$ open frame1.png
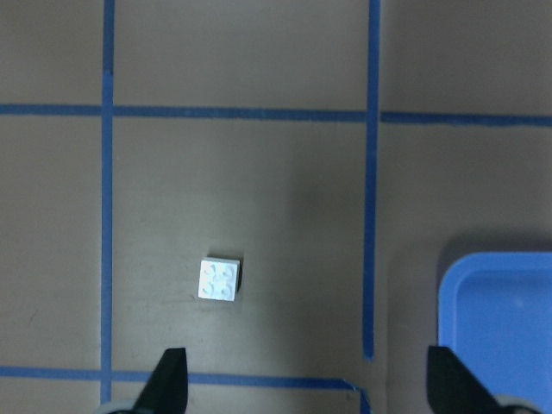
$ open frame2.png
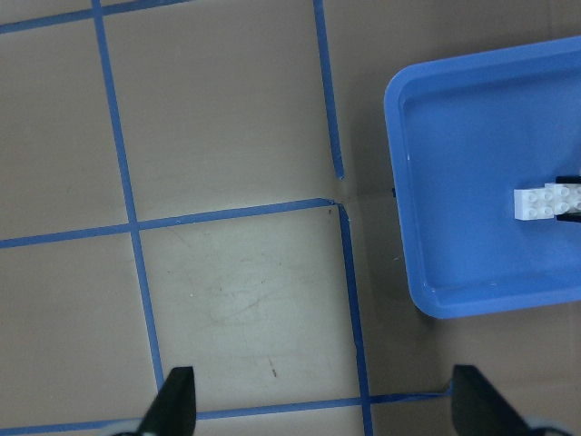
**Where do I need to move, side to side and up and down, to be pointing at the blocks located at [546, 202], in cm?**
right by 24.9, up by 4.4

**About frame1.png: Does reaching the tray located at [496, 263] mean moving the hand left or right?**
right

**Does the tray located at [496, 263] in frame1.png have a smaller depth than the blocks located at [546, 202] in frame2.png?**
Yes.

